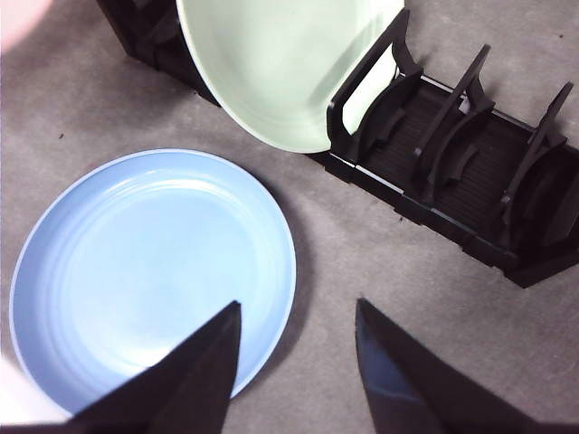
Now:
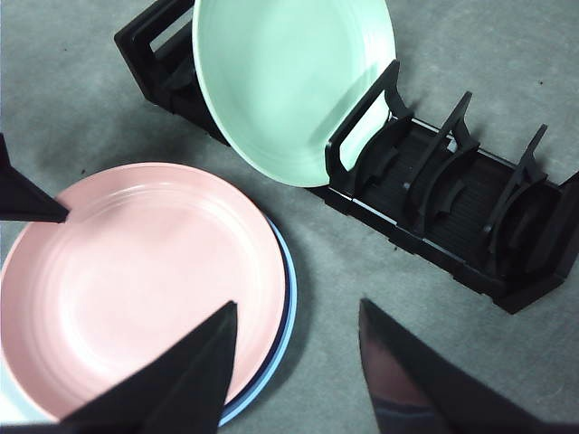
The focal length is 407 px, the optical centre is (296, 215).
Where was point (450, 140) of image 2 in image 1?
[462, 100]
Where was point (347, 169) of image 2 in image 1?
[350, 133]
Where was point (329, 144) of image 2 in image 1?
[332, 105]
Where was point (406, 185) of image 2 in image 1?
[417, 152]
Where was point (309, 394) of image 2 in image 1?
[310, 373]
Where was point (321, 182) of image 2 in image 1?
[322, 147]
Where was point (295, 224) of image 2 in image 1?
[293, 193]
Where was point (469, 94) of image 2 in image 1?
[487, 49]
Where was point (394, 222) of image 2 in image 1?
[401, 191]
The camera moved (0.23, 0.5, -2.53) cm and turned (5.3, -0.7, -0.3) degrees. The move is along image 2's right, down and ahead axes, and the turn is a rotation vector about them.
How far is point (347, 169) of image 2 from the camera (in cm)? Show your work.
Same point in image 1: (350, 133)
Lens distortion: small
Without the rotation = (350, 133) rotated by (-5.3, 0.7, 0.3) degrees = (355, 172)
Disparity in x = 355 - 347 = 8 px, too small to triangulate
Depth by eye ≈ 35.2 cm
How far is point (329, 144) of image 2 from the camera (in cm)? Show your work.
Same point in image 1: (332, 105)
Lens distortion: small
Without the rotation = (332, 105) rotated by (-5.3, 0.7, 0.3) degrees = (337, 145)
Disparity in x = 337 - 329 = 8 px, too small to triangulate
Depth by eye ≈ 30.0 cm
